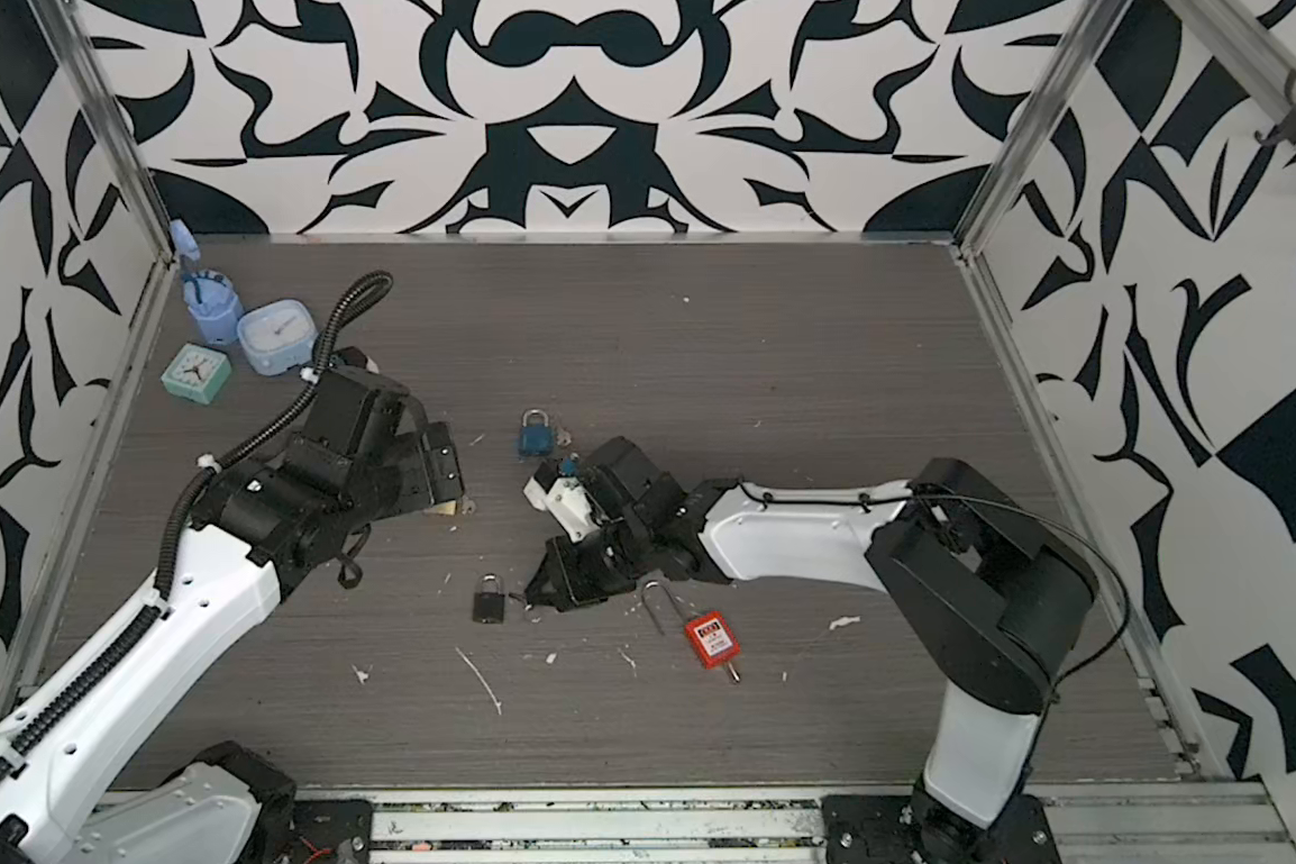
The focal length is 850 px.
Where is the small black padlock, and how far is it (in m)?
(490, 603), 0.888 m
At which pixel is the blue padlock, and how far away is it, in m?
(535, 440), 1.017 m
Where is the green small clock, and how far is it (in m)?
(195, 372), 1.057 m
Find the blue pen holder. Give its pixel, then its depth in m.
(215, 303), 1.061 m
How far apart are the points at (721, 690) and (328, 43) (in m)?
0.855
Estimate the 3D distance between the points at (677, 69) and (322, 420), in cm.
70.9
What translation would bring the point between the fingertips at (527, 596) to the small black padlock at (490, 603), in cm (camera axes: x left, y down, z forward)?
3.9, 0.8, 0.1
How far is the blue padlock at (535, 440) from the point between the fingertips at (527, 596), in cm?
19.4
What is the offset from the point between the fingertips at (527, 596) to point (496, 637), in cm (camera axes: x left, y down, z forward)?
3.1, 4.0, -0.8
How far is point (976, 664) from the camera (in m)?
0.500
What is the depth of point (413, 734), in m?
0.818
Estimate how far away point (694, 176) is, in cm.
122.0
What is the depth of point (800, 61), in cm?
107.5
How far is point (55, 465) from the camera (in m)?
1.012
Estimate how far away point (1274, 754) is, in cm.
78.6
